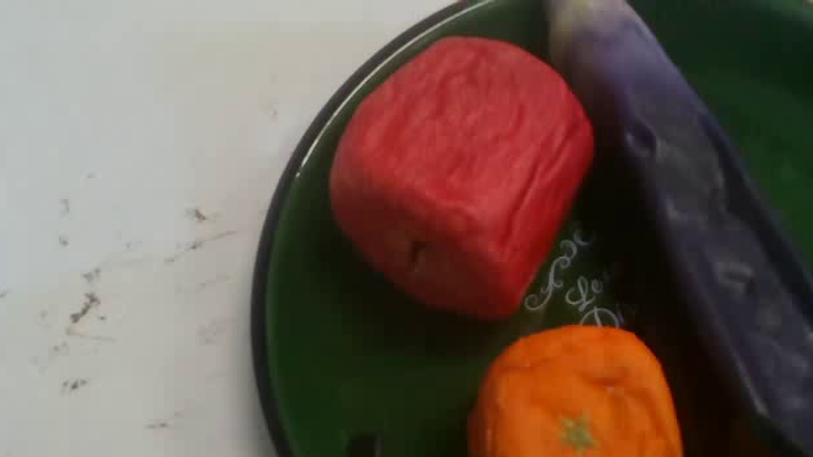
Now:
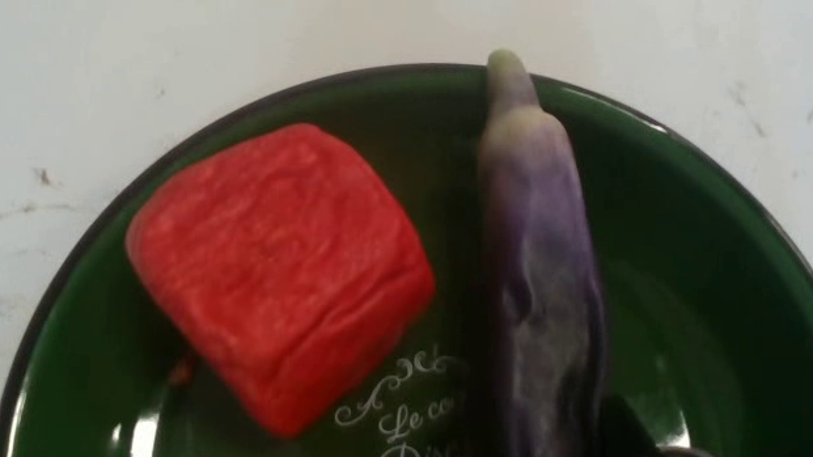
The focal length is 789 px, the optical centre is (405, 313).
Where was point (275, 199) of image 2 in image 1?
[457, 93]
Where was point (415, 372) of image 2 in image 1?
[579, 248]
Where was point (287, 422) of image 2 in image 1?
[521, 282]
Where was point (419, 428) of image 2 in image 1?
[602, 291]
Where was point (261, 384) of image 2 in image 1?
[501, 243]
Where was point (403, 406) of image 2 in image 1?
[581, 277]
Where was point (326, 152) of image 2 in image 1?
[479, 47]
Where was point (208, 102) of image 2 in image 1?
[312, 87]
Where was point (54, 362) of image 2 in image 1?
[284, 314]
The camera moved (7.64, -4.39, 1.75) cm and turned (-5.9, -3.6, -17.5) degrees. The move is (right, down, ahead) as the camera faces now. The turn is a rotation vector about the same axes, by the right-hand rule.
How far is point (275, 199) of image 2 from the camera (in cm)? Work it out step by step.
In image 1: (457, 93)
Lens distortion: small
With the camera's turn undone = (457, 93) rotated by (5.9, 3.6, 17.5) degrees = (588, 36)
Shift in x = 588 − 275 = 313 px
Pixels from centre = 588 − 405 = 183 px
Depth = (focal length × move right − pixels from centre × move ahead) / shift = (789 × 7.64 − 183 × 1.75) / 313 = (6027.96 − 320.25) / 313 = 5707.71 / 313 = 18.2 cm
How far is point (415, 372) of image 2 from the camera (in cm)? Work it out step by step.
In image 1: (579, 248)
Lens distortion: small
With the camera's turn undone = (579, 248) rotated by (5.9, 3.6, 17.5) degrees = (658, 230)
Shift in x = 658 − 415 = 243 px
Pixels from centre = 658 − 405 = 253 px
Depth = (focal length × move right − pixels from centre × move ahead) / shift = (789 × 7.64 − 253 × 1.75) / 243 = (6027.96 − 442.75) / 243 = 5585.21 / 243 = 23.0 cm
